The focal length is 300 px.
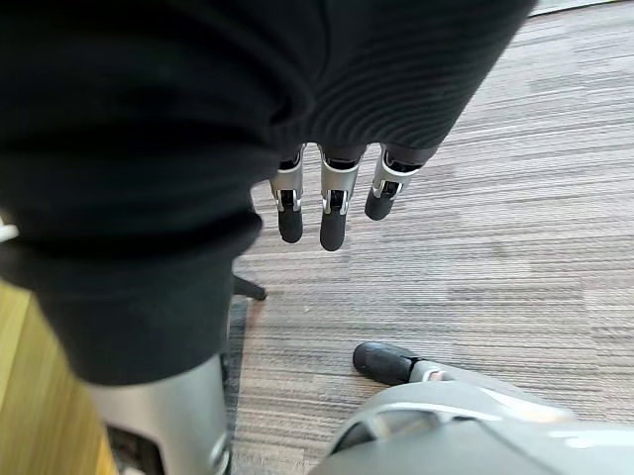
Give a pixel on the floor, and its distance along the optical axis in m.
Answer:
[515, 227], 0.510 m

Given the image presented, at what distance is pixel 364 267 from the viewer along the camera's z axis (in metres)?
0.570

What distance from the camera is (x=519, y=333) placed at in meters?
0.465

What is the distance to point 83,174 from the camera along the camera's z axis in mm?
37

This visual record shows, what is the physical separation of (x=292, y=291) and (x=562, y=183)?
51.6cm

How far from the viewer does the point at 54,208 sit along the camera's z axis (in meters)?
0.039

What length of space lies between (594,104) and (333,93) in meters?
0.737

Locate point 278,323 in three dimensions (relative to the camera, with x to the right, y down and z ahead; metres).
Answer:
(-0.057, 0.148, 0.591)

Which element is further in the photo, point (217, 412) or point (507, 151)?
point (507, 151)

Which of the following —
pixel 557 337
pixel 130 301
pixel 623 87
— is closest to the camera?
pixel 130 301

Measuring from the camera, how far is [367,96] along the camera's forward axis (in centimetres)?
6.1

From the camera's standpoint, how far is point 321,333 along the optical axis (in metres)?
0.559

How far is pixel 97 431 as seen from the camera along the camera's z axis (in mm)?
325

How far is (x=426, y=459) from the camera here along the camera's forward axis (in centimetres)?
12.7

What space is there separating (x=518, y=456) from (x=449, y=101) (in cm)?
13.7

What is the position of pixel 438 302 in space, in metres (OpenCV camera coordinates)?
(0.225, 0.093, 0.513)

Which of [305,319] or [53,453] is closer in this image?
[53,453]

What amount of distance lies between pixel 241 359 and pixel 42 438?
350mm
